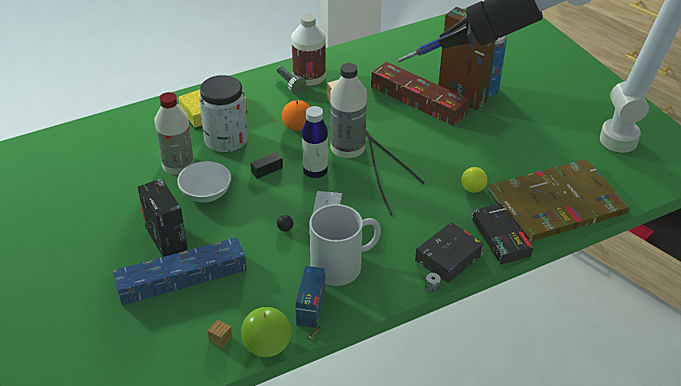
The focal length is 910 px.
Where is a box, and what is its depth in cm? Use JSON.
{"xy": [420, 93], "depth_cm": 179.6}
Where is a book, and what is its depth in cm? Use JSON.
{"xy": [558, 199], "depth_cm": 160.7}
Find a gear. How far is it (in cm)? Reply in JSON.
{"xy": [432, 282], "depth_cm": 145.4}
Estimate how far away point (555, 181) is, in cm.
164.3
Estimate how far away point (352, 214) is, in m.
1.462
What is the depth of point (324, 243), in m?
1.413
